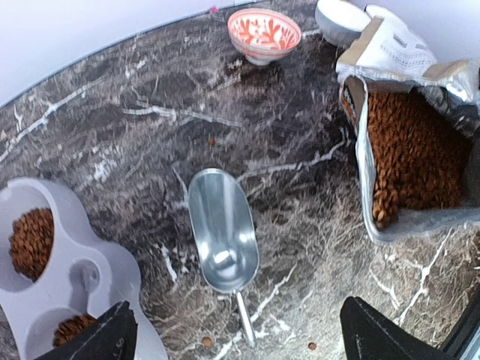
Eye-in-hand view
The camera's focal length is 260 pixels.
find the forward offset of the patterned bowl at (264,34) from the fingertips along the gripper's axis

Roughly 39.6 centimeters.

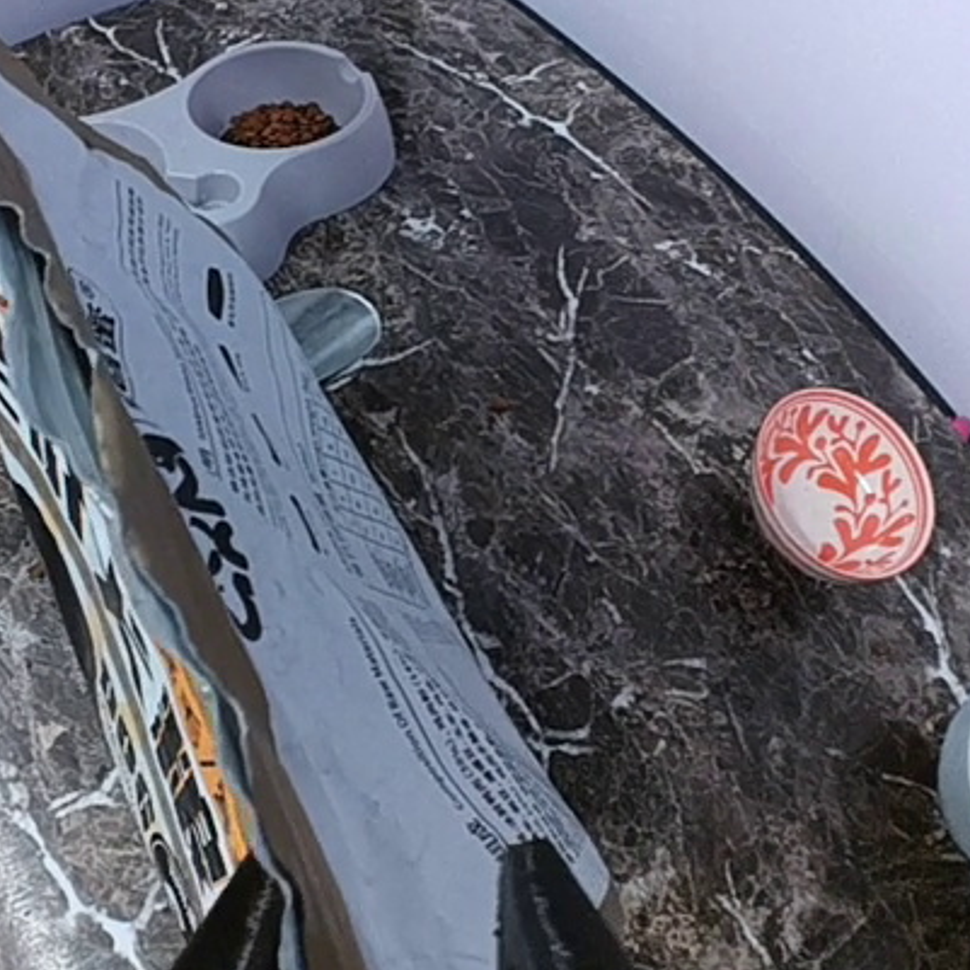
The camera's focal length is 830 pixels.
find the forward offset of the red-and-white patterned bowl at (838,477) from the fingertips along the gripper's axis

Roughly 33.1 centimeters.

